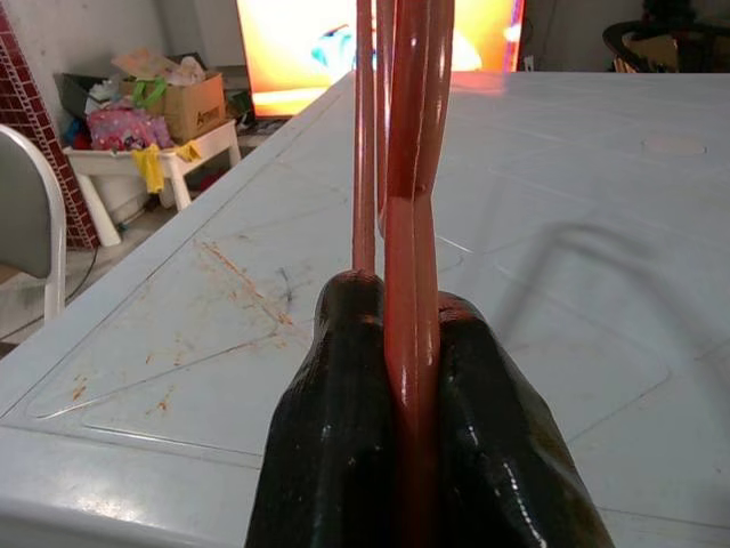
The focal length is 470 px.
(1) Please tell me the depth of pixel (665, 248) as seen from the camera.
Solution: The distance from the camera to pixel (665, 248) is 26.3 cm.
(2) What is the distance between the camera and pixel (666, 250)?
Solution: The range from the camera to pixel (666, 250) is 26.1 cm.
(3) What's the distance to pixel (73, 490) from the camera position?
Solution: The estimated depth of pixel (73, 490) from the camera is 15.0 cm.
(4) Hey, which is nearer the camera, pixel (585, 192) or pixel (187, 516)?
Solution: Depth-wise, of pixel (585, 192) and pixel (187, 516), the nearer is pixel (187, 516).
